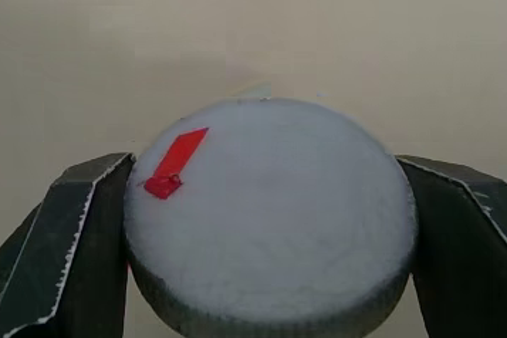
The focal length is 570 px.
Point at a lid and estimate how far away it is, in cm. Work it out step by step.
Location: (269, 227)
Edges: (125, 230), (418, 230)
Size in pixels = 418 - 125 = 293 px
True size ≈ 4.4 cm
Distance = focal length · true size / size in pixels = 570 · 4.4 / 293 = 8.6 cm
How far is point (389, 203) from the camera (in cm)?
8.4
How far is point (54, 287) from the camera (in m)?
0.061
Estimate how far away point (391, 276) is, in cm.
7.7
